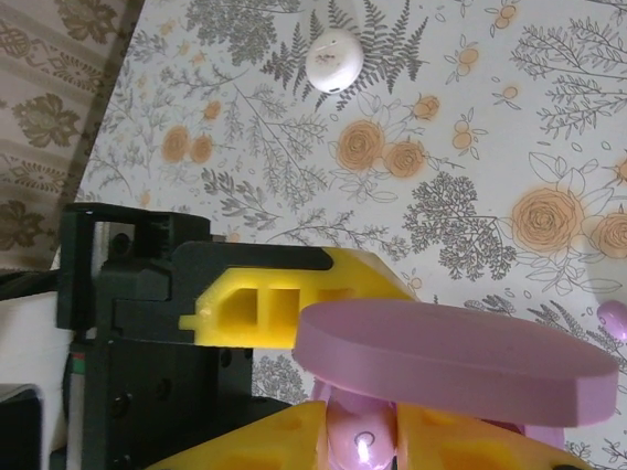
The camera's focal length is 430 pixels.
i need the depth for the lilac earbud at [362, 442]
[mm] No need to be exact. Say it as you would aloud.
Eighty-eight millimetres
